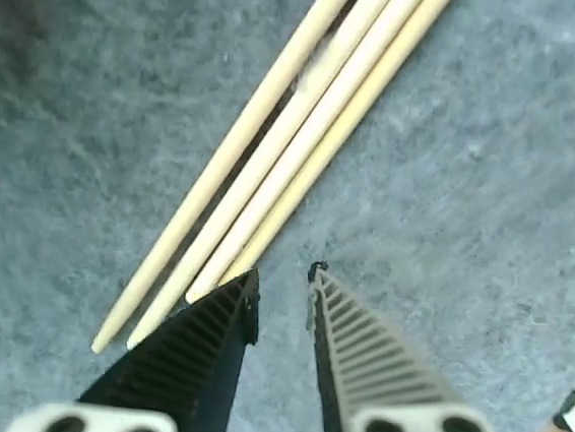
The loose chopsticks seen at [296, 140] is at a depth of 11.7 cm.
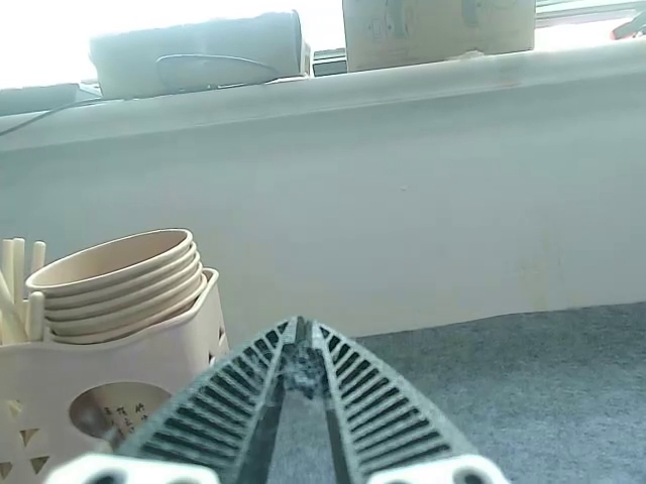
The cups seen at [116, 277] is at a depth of 18.7 cm.
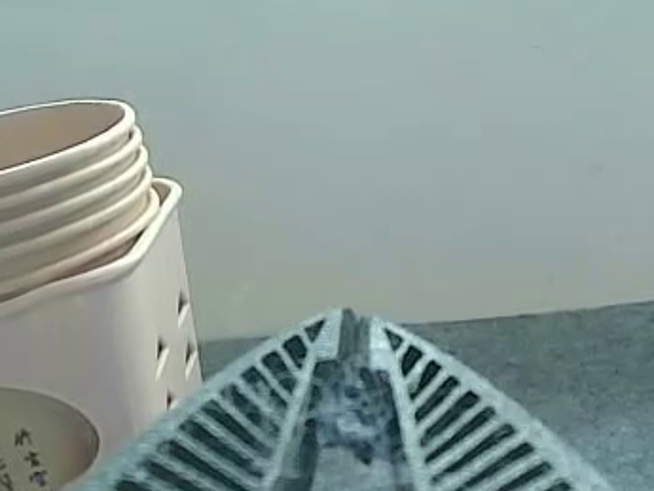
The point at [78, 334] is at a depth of 20.4 cm.
